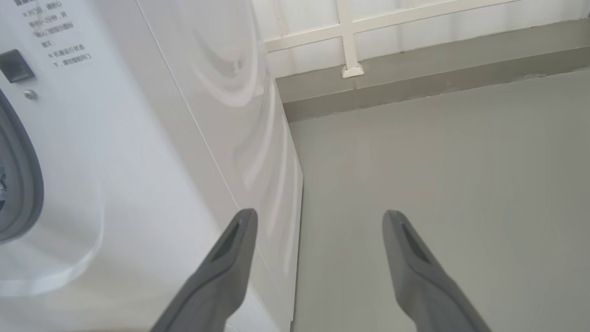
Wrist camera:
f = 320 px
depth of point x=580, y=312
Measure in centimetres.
41.0 cm

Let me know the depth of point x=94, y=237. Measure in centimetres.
35.0 cm

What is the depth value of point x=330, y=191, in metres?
0.785 m

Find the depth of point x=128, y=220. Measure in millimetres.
315 mm

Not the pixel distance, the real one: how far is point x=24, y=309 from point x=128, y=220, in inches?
11.1 in

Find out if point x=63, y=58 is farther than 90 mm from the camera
Yep

